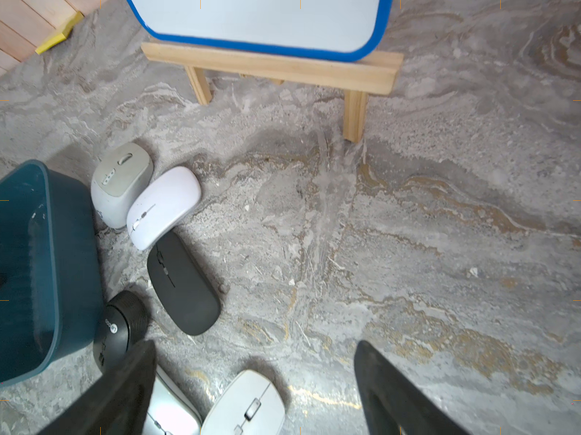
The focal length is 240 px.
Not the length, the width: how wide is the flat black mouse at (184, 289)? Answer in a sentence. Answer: The estimated width of the flat black mouse at (184, 289) is 6.0 centimeters.
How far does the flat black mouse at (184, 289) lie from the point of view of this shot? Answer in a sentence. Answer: The flat black mouse at (184, 289) has a depth from the camera of 26.1 centimeters.
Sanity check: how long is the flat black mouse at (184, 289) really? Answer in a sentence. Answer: At its longest, the flat black mouse at (184, 289) measures roughly 11.0 centimeters.
